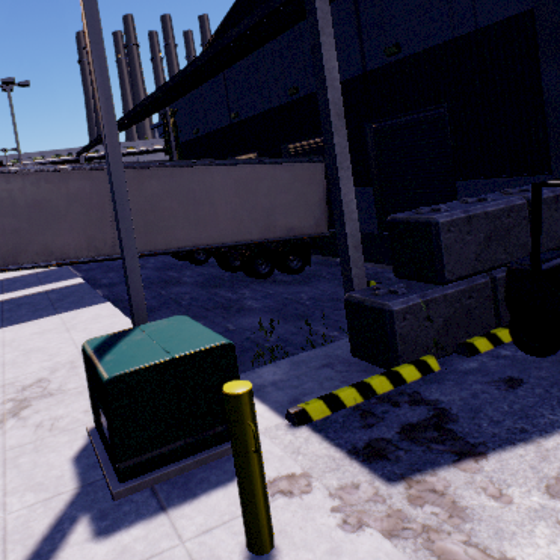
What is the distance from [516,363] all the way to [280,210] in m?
10.5

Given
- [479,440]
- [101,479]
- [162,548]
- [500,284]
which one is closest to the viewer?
[162,548]

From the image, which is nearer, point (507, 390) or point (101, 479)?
point (101, 479)

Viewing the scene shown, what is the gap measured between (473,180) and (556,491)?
9.38 metres

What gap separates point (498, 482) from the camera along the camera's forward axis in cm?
460

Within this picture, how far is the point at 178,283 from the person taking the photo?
16.8m

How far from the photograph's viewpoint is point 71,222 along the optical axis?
41.9 feet

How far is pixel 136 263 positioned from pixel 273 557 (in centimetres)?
352

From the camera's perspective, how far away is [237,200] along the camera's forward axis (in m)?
15.4

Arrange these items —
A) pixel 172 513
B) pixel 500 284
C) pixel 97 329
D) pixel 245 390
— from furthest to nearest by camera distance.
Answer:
1. pixel 97 329
2. pixel 500 284
3. pixel 172 513
4. pixel 245 390

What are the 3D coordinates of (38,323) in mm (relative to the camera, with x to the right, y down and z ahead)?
(-5594, 985, 10774)

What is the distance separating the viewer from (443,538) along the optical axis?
405 cm

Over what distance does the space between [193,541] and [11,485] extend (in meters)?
2.17

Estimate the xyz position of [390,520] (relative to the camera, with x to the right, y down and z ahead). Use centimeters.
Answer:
(81, 182, 426)

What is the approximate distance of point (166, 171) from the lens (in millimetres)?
13997

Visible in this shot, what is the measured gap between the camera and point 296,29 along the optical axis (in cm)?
1648

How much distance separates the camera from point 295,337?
10.2 meters

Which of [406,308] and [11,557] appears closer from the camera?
[11,557]

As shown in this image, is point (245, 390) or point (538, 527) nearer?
point (245, 390)

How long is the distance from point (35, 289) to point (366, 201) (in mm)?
11154

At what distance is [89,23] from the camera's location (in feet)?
17.1

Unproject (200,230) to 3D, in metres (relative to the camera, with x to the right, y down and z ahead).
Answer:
(-2.54, -1.61, 14.82)

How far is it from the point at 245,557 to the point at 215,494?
771mm
